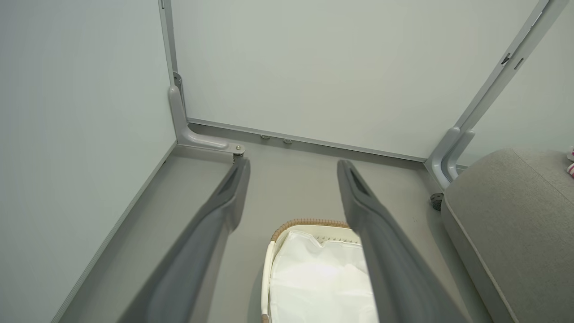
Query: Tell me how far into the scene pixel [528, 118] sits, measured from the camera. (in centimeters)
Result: 74.4 centimeters
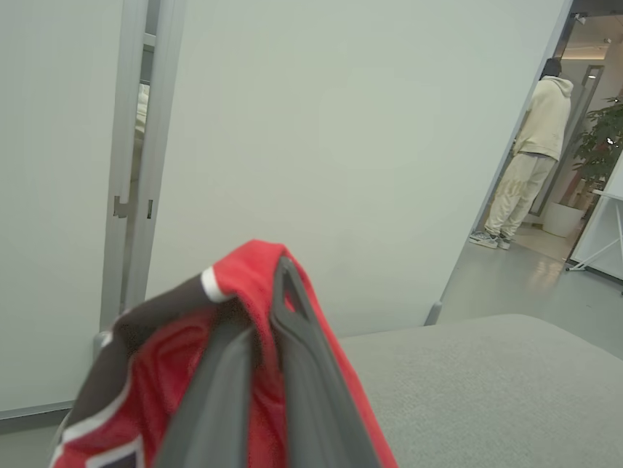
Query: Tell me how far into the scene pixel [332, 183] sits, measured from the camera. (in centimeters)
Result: 82.9 centimeters
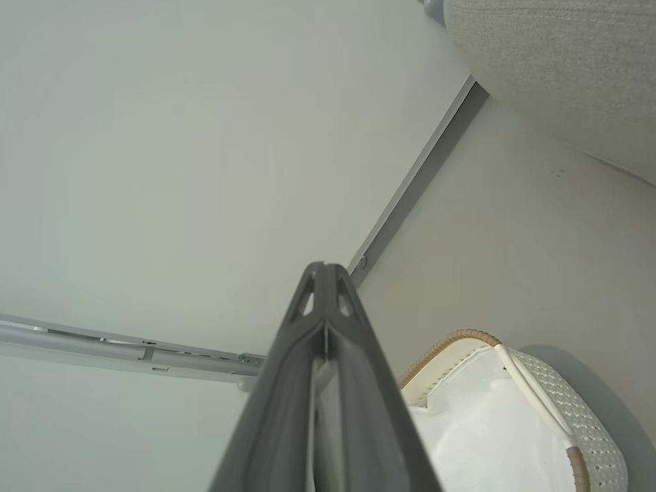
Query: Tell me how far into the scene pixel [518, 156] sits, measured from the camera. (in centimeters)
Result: 61.0 centimeters
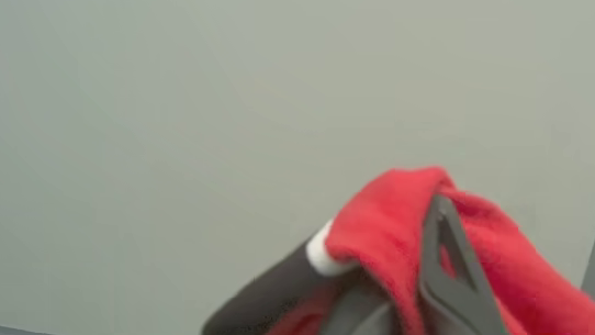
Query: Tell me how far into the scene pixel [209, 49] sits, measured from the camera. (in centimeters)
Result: 63.2 centimeters
